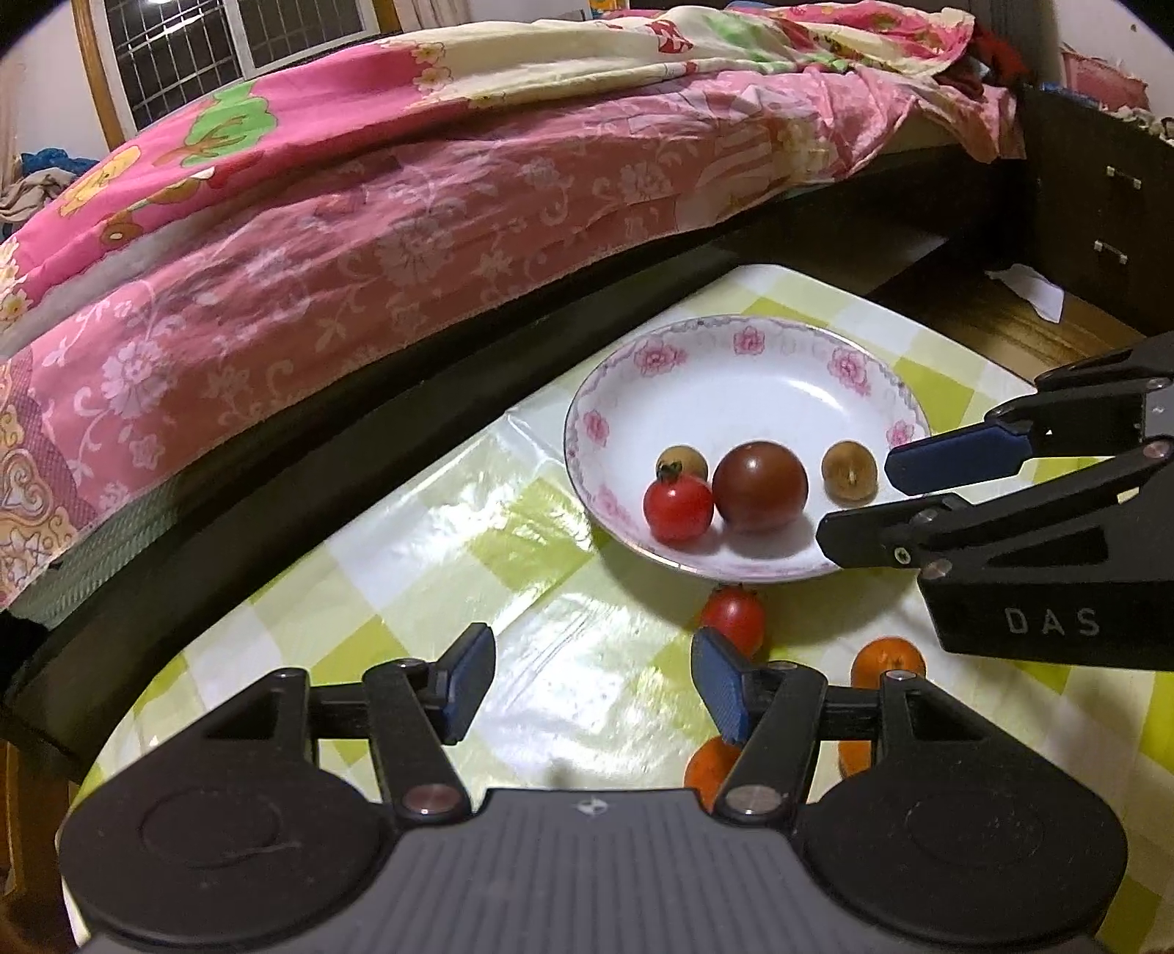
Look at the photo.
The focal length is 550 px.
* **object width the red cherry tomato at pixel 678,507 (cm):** 3.1
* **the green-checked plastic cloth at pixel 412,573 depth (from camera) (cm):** 26.2
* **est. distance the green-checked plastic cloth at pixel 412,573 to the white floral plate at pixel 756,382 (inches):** 8.6
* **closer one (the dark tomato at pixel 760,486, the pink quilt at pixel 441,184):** dark tomato
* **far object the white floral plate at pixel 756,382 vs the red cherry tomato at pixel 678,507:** white floral plate
